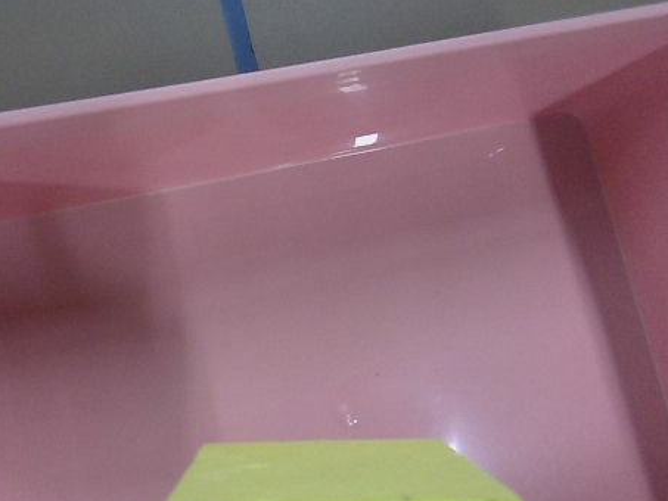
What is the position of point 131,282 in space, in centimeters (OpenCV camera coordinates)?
(-8.6, 1.4, 28.7)

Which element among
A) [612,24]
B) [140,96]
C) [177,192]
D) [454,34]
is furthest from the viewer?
[454,34]

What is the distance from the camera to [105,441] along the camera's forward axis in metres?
0.279

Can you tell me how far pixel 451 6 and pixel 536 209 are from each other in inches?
4.30

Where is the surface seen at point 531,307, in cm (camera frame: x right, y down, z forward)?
(9.2, 2.6, 33.0)

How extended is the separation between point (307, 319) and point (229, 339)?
3.5 centimetres

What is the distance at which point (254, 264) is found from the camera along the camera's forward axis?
300mm

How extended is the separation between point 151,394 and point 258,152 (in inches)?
4.35

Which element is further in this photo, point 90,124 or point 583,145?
point 583,145

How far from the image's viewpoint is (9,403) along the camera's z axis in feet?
0.890

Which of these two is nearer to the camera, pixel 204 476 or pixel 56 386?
pixel 204 476

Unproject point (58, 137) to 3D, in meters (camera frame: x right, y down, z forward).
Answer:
(-0.088, -0.036, 0.211)

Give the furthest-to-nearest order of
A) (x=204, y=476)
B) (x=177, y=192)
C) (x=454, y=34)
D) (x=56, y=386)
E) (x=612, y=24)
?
(x=454, y=34)
(x=177, y=192)
(x=56, y=386)
(x=612, y=24)
(x=204, y=476)

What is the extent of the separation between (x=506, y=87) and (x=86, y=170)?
16.8 centimetres

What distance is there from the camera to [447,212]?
1.065 feet

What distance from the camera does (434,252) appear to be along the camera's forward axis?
0.321 metres

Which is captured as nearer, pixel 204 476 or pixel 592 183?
pixel 204 476

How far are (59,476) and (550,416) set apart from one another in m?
0.216

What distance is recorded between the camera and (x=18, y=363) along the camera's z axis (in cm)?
27.3

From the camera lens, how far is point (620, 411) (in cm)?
33.6

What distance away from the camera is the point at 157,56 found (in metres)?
0.302

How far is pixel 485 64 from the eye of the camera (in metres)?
0.243

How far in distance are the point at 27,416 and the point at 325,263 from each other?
0.459ft
